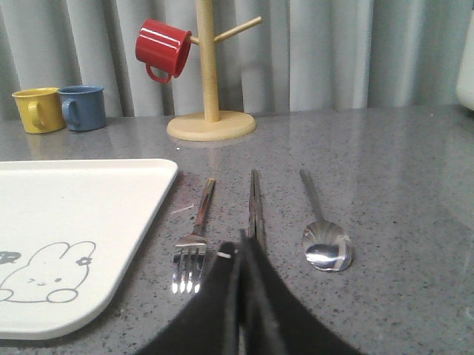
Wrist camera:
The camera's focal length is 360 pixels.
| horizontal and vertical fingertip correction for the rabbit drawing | Left by 0.14 m, down by 0.10 m |
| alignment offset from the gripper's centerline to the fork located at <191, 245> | Left by 0.04 m, down by 0.08 m |
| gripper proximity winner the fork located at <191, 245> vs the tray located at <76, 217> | The fork |
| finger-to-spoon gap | 0.19 m |
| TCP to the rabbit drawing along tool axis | 0.13 m |
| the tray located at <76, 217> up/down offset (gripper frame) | Down by 0.09 m |
